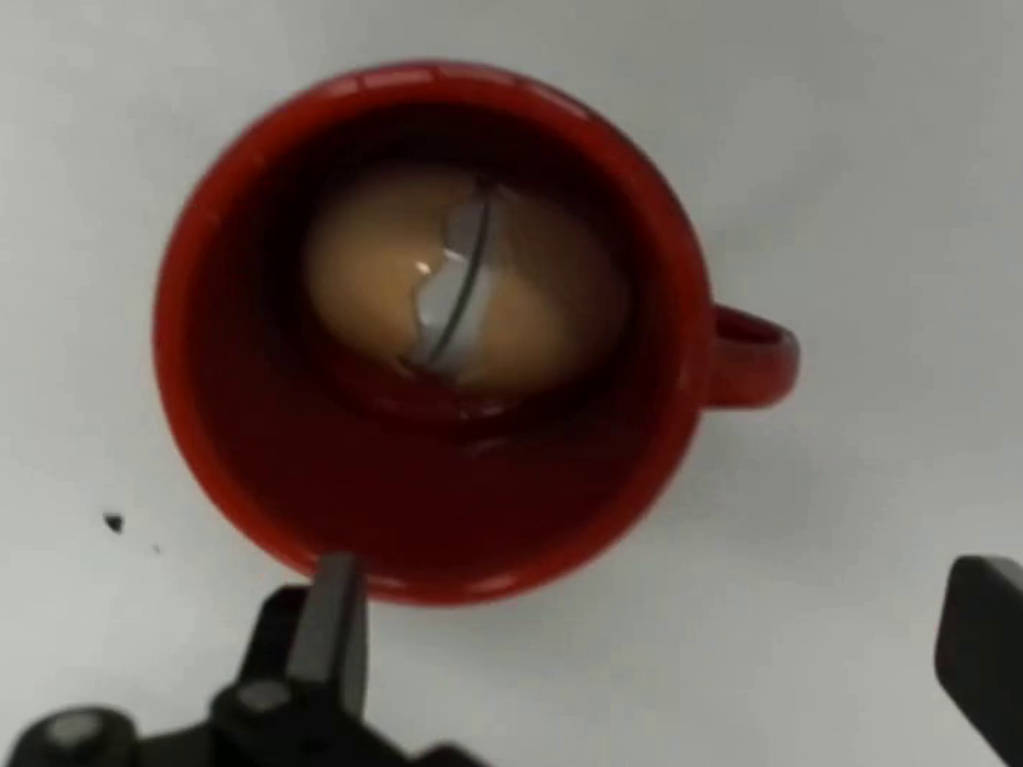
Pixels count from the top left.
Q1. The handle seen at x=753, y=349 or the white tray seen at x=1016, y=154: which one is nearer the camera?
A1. The handle

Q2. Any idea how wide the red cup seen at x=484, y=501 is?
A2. About 4 inches

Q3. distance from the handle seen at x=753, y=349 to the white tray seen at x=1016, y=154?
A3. About 4 inches

